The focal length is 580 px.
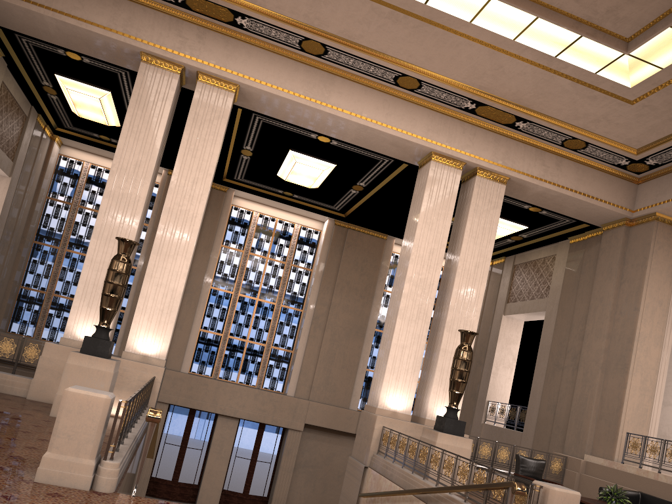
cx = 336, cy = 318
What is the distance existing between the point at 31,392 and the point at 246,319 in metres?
8.88

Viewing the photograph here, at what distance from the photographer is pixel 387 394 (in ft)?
36.8

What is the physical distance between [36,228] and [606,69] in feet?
48.8

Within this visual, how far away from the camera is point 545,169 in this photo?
12190 mm

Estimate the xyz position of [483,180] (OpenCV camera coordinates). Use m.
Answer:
(3.06, -2.87, 12.01)

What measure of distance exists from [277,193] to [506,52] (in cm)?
901

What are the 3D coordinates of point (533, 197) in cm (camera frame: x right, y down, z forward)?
(439, -268, 1287)

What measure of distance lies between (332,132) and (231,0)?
3.12 meters

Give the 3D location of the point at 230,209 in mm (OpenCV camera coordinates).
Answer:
(-3276, -3402, 17984)

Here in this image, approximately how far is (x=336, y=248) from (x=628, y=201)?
8428 mm

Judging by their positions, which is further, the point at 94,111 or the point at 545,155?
the point at 94,111

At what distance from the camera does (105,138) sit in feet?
52.4

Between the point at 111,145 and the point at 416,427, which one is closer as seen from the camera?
the point at 416,427

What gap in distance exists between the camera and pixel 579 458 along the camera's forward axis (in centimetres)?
1238

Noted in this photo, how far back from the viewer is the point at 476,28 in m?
9.17

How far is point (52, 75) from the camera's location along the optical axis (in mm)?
12645

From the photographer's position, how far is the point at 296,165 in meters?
14.1

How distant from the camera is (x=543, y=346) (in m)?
14.9

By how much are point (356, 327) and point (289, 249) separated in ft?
10.7

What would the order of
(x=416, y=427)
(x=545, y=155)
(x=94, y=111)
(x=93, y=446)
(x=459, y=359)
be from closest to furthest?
(x=93, y=446) < (x=459, y=359) < (x=416, y=427) < (x=545, y=155) < (x=94, y=111)

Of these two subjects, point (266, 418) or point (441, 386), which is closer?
point (441, 386)

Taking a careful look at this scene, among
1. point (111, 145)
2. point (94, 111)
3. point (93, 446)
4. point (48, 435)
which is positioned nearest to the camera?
point (93, 446)

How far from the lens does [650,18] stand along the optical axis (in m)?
8.30
